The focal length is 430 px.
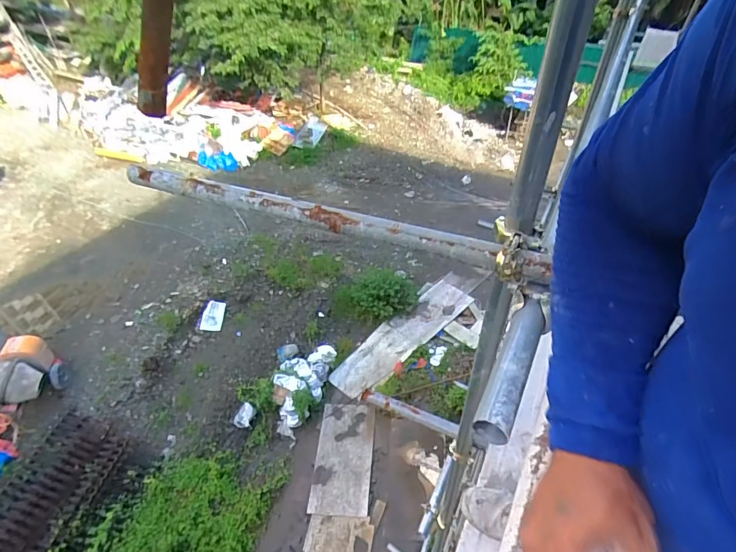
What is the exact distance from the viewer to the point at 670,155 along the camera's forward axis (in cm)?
30.2

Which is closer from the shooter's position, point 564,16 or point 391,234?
point 564,16

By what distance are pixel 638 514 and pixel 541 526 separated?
0.227 feet

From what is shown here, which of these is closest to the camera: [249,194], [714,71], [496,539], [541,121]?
[714,71]

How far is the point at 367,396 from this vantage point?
157.3 cm

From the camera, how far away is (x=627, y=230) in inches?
13.70

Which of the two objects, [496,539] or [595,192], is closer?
[595,192]

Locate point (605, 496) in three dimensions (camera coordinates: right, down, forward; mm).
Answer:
(177, 164, 317)

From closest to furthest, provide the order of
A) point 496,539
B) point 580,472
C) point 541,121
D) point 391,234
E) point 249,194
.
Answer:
point 580,472 → point 541,121 → point 391,234 → point 249,194 → point 496,539

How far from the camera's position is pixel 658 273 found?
0.345 metres

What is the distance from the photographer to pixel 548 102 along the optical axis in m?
0.594

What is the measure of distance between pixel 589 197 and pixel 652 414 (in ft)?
0.582

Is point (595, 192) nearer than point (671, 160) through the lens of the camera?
No

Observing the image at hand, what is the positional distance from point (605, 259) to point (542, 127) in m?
0.321

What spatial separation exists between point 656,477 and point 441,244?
48.0cm

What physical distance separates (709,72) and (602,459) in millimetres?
284

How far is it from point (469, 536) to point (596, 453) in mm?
1012

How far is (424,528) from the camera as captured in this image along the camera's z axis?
6.094 ft

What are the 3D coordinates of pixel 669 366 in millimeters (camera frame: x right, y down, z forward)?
(206, 62, 292)

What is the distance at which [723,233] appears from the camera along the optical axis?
22.2 cm

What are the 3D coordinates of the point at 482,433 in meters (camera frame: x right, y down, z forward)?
(0.153, 0.210, 0.570)

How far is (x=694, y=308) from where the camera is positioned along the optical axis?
0.839 ft

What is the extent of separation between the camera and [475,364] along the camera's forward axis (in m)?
1.016
